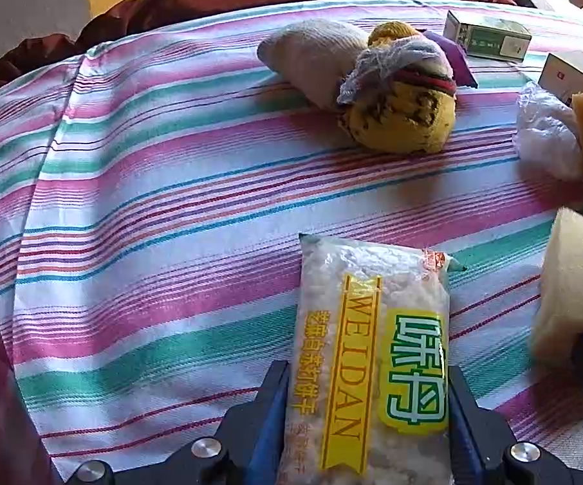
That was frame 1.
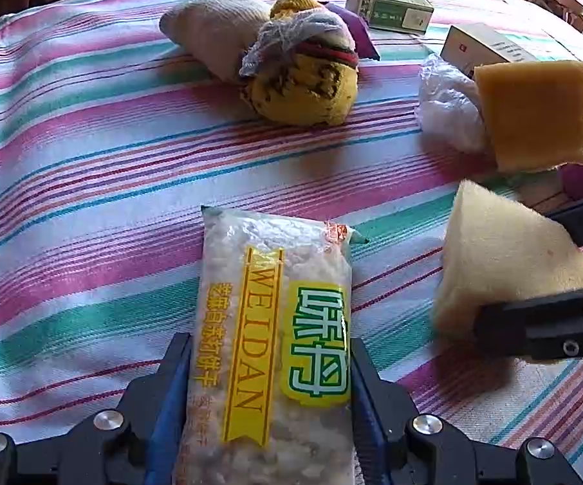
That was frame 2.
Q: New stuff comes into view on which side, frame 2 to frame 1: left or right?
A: left
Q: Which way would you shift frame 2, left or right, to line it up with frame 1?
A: right
